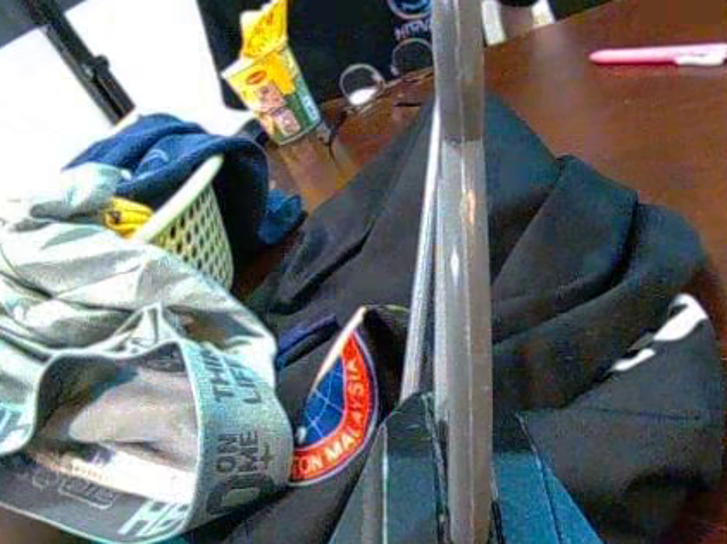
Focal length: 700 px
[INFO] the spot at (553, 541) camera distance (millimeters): 71
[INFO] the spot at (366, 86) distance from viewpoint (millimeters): 854
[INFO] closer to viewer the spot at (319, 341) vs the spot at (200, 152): spot at (319, 341)
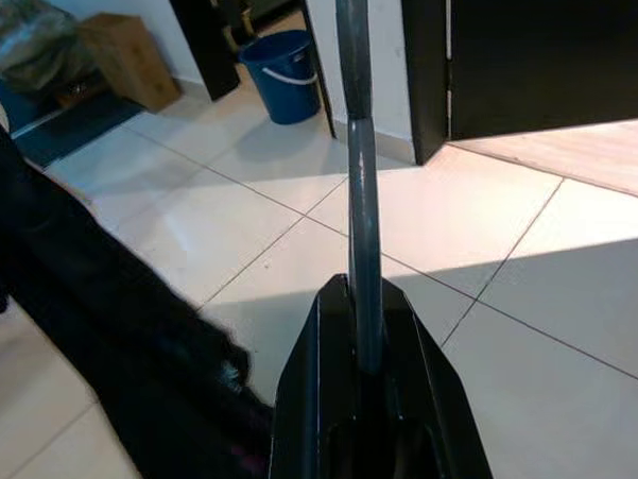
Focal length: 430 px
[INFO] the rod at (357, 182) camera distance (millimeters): 76
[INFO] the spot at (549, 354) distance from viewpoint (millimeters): 801
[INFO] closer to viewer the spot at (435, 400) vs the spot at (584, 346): spot at (435, 400)
